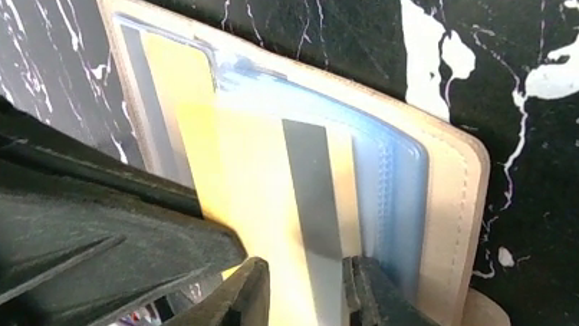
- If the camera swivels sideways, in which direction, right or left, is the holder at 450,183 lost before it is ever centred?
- Left
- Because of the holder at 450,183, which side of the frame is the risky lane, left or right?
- Right
